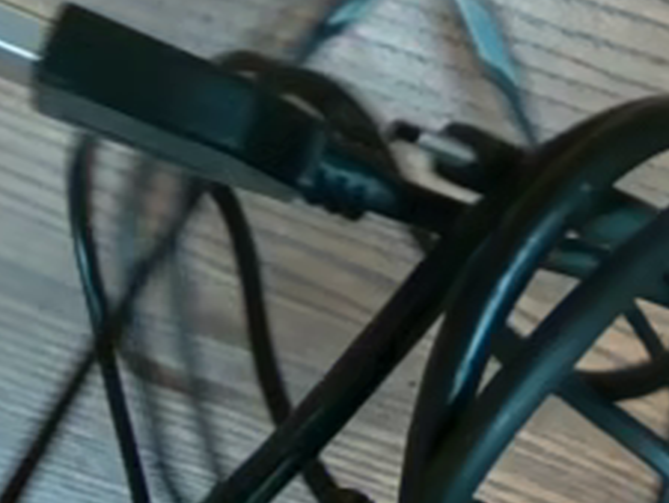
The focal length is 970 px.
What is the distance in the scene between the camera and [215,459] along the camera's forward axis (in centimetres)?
30.6

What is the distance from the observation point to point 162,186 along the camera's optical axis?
0.946ft

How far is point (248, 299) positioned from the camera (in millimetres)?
297

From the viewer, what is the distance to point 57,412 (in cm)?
29.8

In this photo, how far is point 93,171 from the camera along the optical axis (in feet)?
0.938

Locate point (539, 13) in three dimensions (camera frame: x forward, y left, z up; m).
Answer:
(0.289, -0.063, 0.073)

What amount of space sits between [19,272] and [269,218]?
73mm

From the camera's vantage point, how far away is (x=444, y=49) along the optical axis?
11.37 inches

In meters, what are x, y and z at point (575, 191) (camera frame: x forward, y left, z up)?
(0.095, -0.024, 0.006)

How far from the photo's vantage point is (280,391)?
0.303 meters

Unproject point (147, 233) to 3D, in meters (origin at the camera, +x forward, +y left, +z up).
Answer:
(0.291, 0.054, 0.006)

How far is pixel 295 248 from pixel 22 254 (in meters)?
0.079

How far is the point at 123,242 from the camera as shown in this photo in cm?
29.1

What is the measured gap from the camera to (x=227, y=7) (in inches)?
11.05
